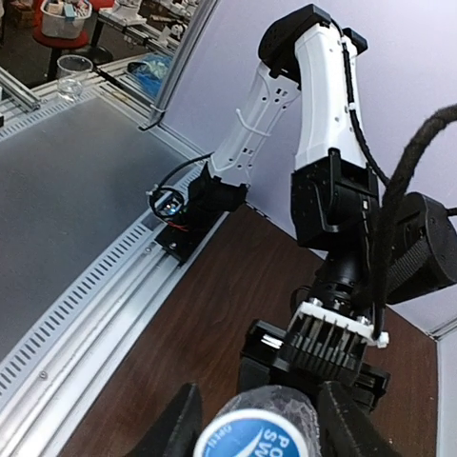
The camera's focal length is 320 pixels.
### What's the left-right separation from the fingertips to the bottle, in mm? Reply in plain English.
My estimate is 2 mm right.

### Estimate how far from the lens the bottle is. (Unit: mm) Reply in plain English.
I'd estimate 81 mm.

